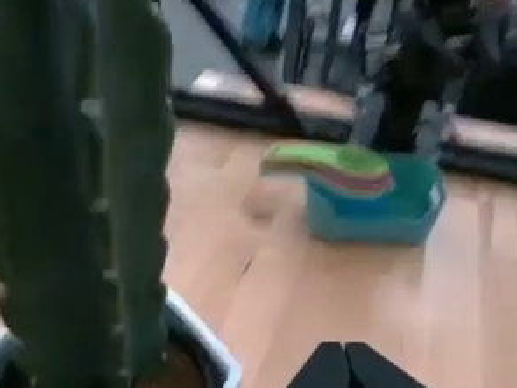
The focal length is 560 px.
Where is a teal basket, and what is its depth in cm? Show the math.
Position in the image: (354, 213)
Edges: (307, 200), (446, 200)
Span in pixels = 446 - 307 = 139 px
Actual span ≈ 15.8 cm
Depth = focal length · actual span / span in pixels = 560 · 15.8 / 139 = 63.7 cm
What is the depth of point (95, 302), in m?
0.20
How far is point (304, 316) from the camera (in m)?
0.53
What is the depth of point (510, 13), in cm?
55.1
